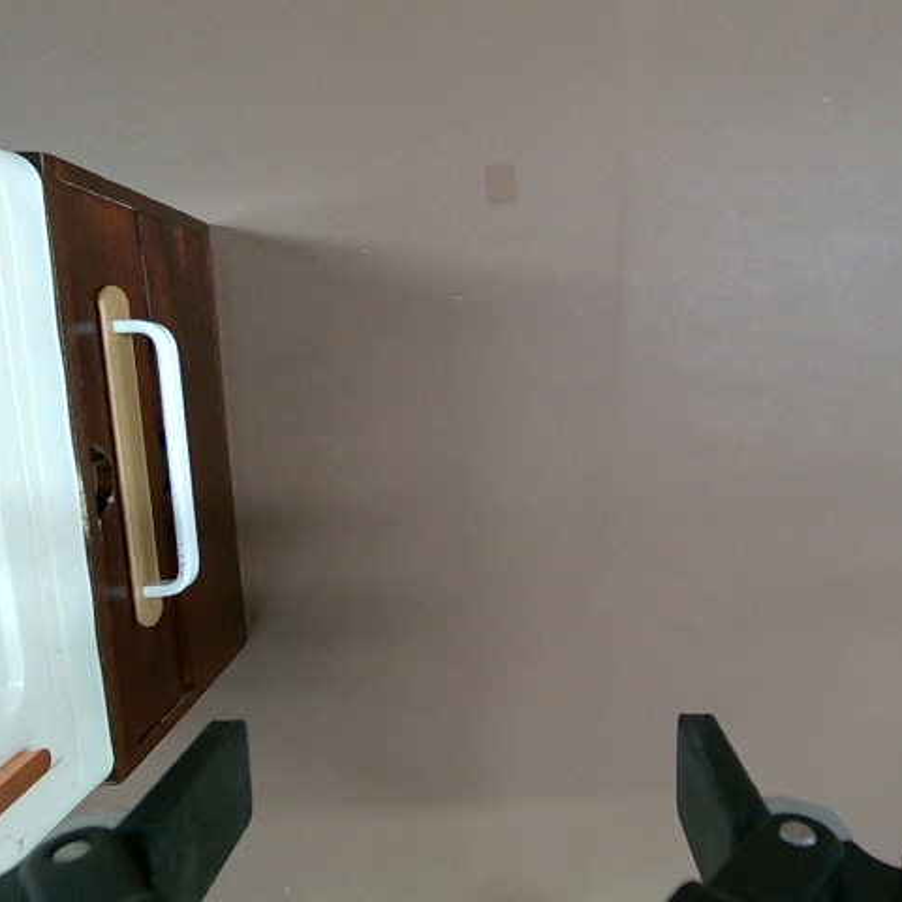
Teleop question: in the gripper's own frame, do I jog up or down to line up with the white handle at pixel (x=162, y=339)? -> up
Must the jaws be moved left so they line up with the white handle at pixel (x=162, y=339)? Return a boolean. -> true
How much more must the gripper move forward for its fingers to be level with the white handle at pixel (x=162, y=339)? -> approximately 0.282 m
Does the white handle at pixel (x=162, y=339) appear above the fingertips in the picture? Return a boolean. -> true
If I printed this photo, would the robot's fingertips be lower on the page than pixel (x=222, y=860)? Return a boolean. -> false
